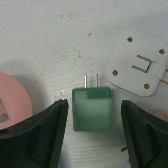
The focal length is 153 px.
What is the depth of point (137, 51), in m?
0.164
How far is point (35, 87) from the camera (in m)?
0.194
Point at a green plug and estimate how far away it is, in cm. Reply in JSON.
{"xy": [91, 110], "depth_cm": 15.3}
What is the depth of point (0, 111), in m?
0.159
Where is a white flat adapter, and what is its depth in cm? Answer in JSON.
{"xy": [140, 66], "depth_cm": 16.1}
